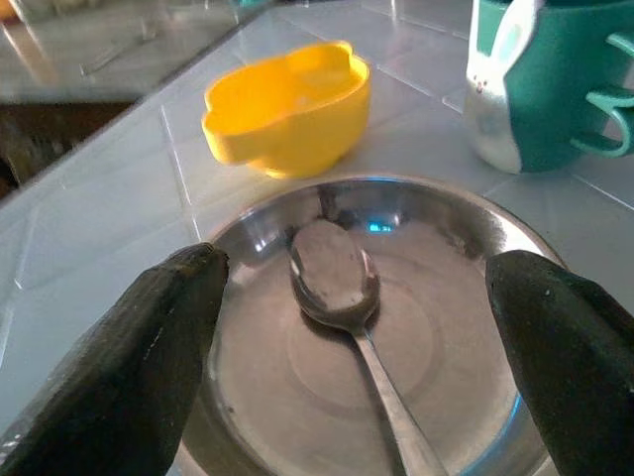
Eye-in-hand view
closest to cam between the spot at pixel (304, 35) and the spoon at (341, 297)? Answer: The spoon at (341, 297)
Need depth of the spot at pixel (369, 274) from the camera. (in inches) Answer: 7.4 inches
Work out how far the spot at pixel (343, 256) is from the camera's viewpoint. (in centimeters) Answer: 19.7 centimeters
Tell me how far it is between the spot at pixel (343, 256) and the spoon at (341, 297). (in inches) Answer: 0.9 inches
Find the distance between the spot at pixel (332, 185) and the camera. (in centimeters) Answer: 21.5 centimeters
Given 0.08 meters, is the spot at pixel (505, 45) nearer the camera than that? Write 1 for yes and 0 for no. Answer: 0
